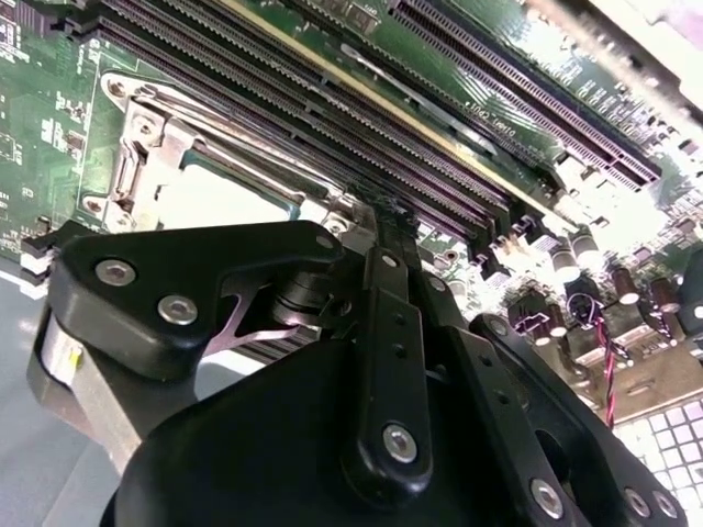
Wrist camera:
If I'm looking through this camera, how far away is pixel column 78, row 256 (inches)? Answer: 2.9 inches, roughly.
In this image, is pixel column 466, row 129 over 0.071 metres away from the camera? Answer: Yes.
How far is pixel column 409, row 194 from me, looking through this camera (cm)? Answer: About 14.5 centimetres.
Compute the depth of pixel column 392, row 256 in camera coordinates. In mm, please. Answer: About 122 millimetres.
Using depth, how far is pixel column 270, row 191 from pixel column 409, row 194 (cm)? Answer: I'd say 4.7 centimetres.
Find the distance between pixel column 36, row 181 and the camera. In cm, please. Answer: 16.5 centimetres or so.
